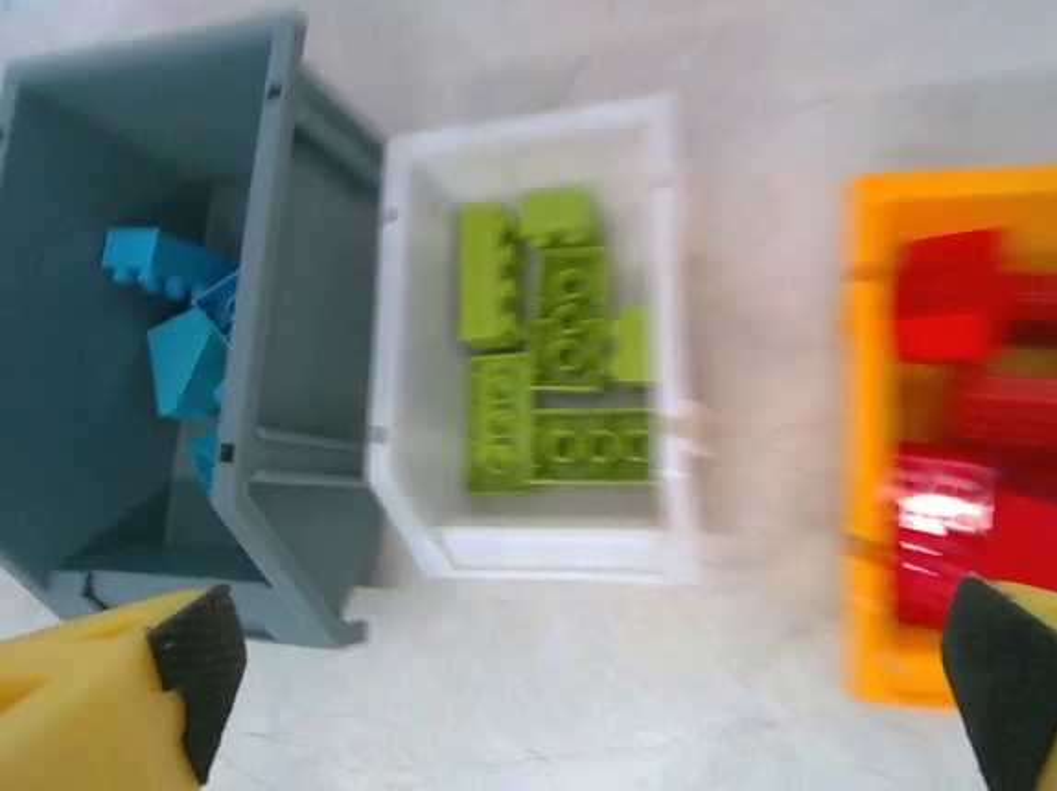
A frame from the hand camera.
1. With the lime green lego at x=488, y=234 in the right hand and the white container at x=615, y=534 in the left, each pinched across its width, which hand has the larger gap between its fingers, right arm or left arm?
left arm
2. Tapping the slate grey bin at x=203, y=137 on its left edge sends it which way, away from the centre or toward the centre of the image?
toward the centre
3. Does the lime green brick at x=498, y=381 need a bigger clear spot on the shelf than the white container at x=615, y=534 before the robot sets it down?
no
